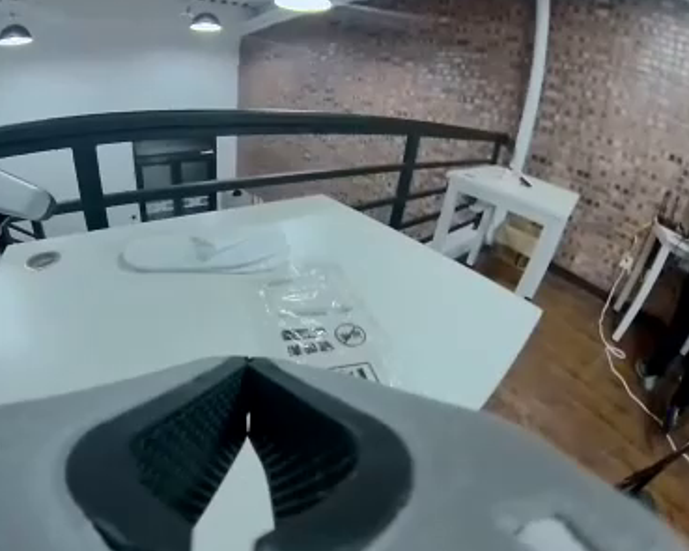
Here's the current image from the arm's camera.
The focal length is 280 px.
Operator: The surface at (208, 172) is less than 8 feet from camera, true? Reply YES or NO.
Robot: NO.
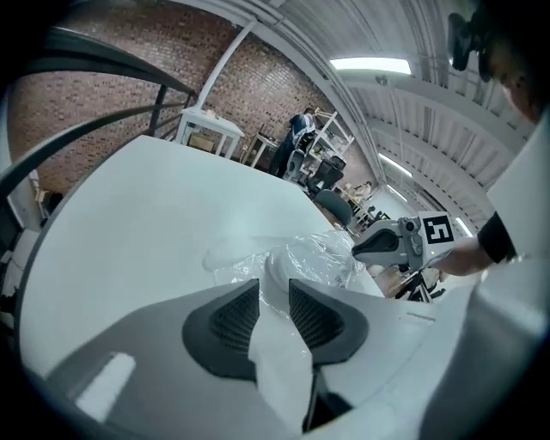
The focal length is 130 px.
Operator: The surface at (319, 182) is less than 20 feet from camera, true? Reply YES or NO.
Robot: YES.
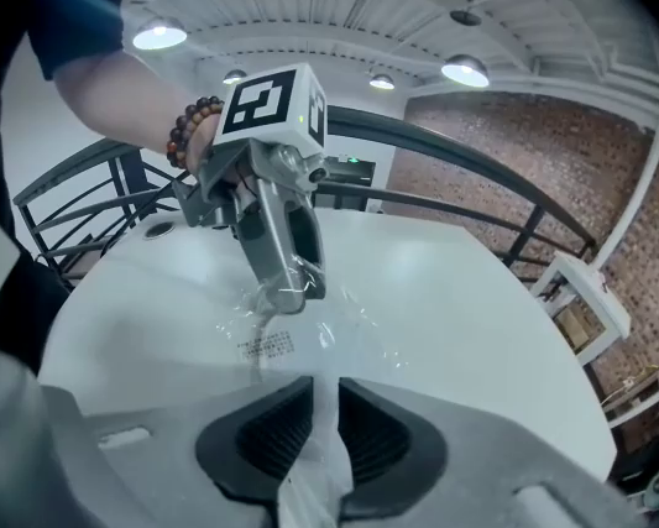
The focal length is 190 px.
Operator: The surface at (391, 139) is less than 3 feet from camera, true? Reply YES or NO.
Robot: YES.
